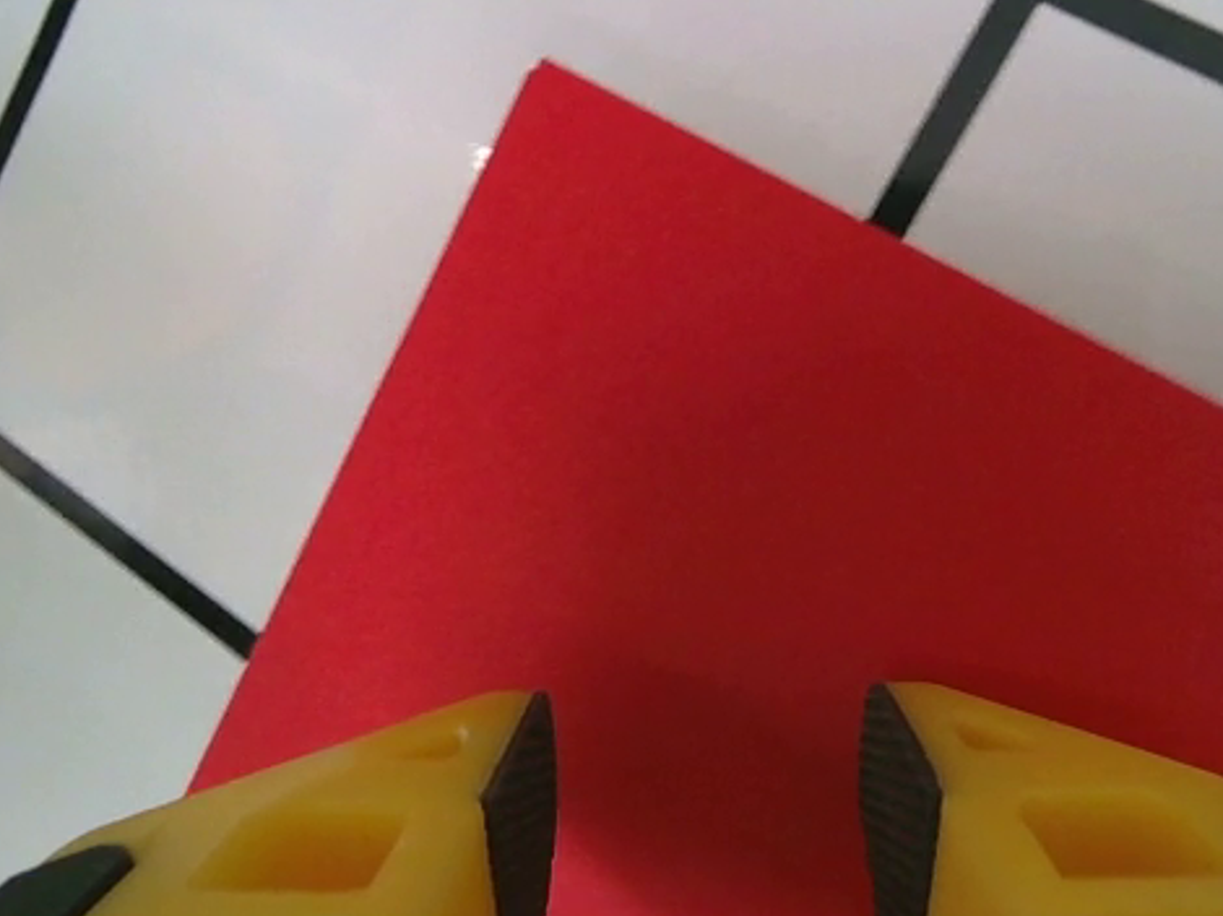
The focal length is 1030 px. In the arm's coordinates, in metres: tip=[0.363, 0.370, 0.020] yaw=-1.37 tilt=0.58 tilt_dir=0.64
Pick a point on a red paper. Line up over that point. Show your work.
Red paper: at (844, 456)
Spot straight below the gripper: (726, 721)
Error right in the picture ≈ 0.012 m
Error up in the picture ≈ 0.025 m
Picture right, in the arm's axes = (cos(yaw), sin(yaw)) = (cos(-1.37), sin(-1.37)) = (0.199, -0.980)
Picture up, in the arm's axes = (-sin(yaw), cos(yaw)) = (0.980, 0.199)
Move = error right × picture right + error up × picture up = 0.012 × (0.199, -0.980) + 0.025 × (0.980, 0.199) = (0.027, -0.007) m
Target = tip + move = (0.363, 0.370) + (0.027, -0.007) = (0.390, 0.363) m
Distance to move = √(0.027² + (-0.007)²) = 0.028 m
Lined up already (within 0.02 m)? 0.028 ≥ 0.02, so no
